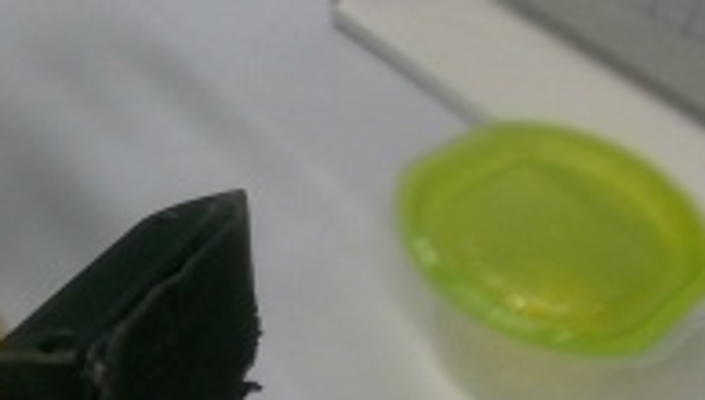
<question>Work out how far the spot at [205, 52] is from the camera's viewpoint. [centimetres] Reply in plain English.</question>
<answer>The camera sees the spot at [205, 52] at a depth of 42.8 centimetres.</answer>
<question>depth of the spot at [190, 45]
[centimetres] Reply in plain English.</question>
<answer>In camera coordinates, the spot at [190, 45] has a depth of 43.1 centimetres.</answer>
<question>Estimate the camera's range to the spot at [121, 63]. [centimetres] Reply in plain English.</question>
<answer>The estimated depth of the spot at [121, 63] from the camera is 41.8 centimetres.</answer>
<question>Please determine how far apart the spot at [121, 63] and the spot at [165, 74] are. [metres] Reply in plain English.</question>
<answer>The segment joining the spot at [121, 63] and the spot at [165, 74] has a length of 0.023 metres.</answer>
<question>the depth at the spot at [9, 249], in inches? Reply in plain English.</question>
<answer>Along the camera's viewing axis, the spot at [9, 249] is 12.8 inches out.</answer>
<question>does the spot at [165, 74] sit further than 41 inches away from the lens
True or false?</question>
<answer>False</answer>
